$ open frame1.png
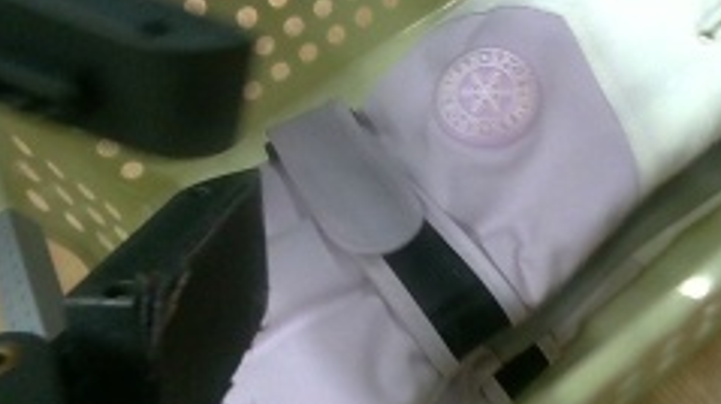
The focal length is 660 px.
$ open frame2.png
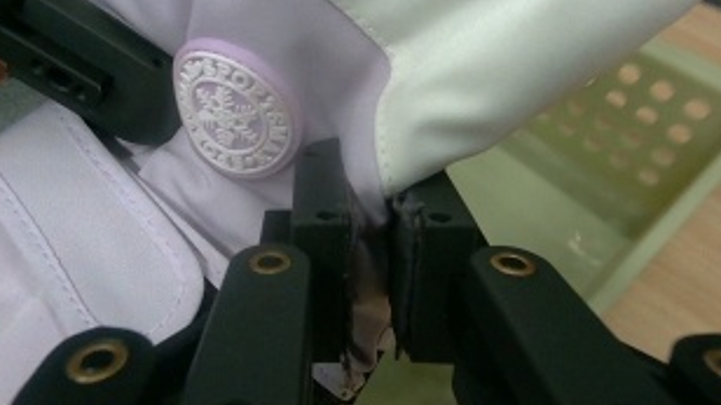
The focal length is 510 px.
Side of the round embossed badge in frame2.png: left.
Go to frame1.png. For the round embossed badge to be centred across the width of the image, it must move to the left.
